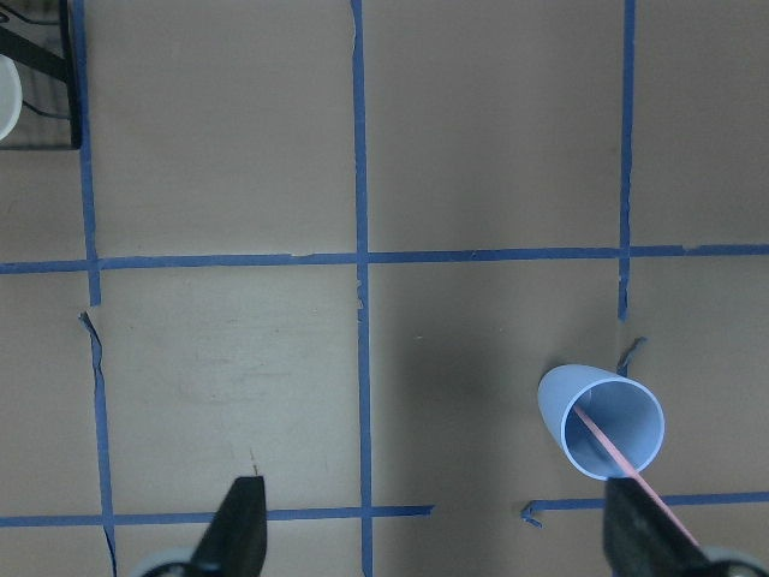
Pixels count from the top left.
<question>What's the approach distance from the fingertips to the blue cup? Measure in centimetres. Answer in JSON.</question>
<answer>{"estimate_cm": 30.5}</answer>
